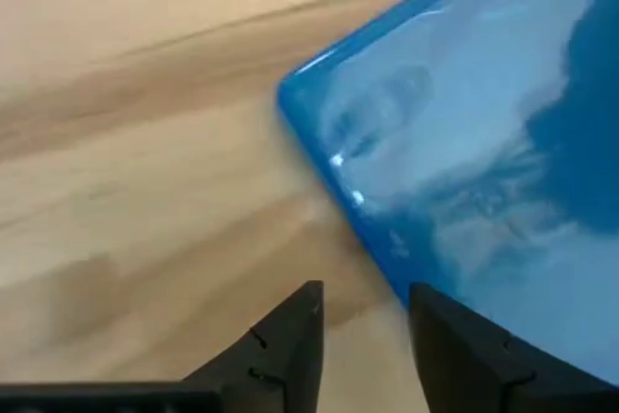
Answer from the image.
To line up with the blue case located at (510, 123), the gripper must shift right.
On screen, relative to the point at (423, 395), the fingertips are higher.
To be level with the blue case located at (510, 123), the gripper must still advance 0.029 m.
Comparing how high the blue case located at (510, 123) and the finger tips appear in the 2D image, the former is higher.
